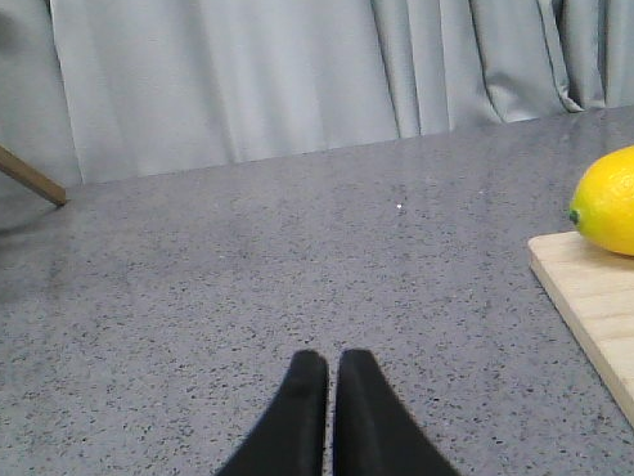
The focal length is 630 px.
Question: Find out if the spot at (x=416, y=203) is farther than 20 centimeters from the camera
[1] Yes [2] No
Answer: [1]

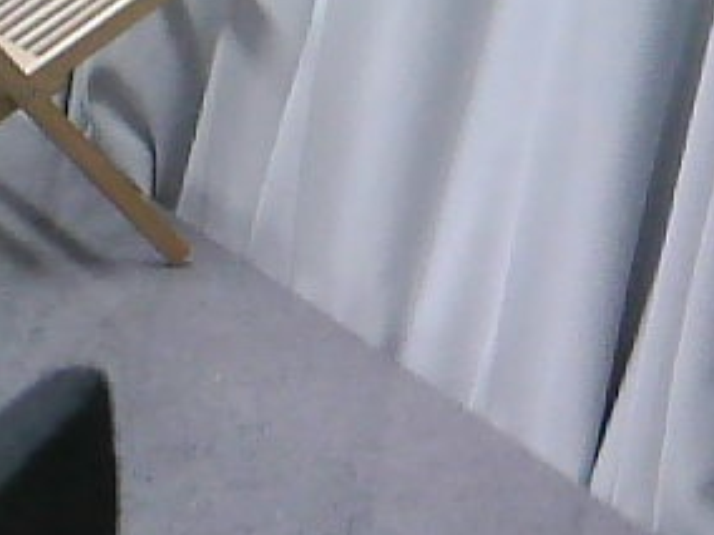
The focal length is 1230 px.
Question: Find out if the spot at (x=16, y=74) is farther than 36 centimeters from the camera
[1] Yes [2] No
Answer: [1]

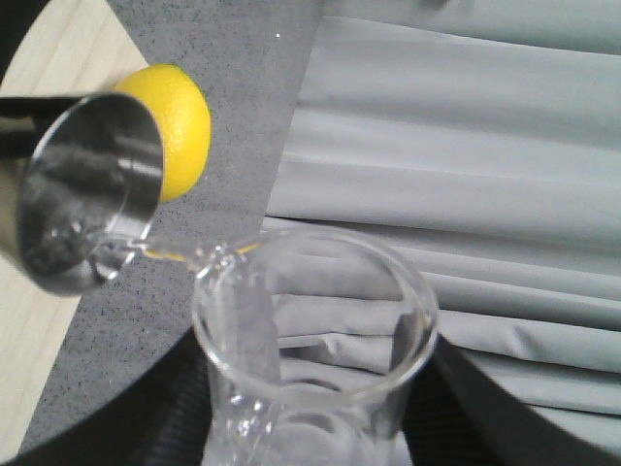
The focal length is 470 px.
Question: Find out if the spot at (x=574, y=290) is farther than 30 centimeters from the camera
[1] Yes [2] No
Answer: [1]

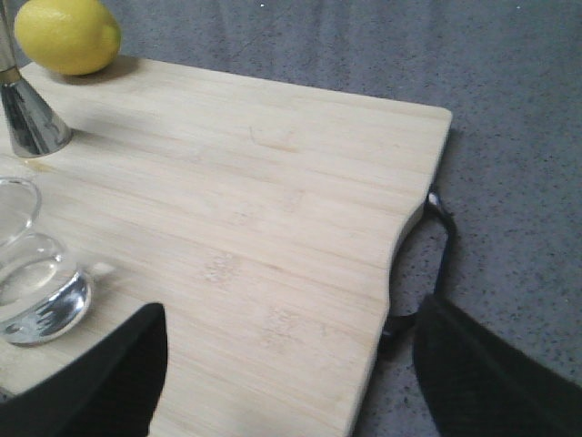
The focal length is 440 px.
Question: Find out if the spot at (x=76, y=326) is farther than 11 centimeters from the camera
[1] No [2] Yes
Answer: [2]

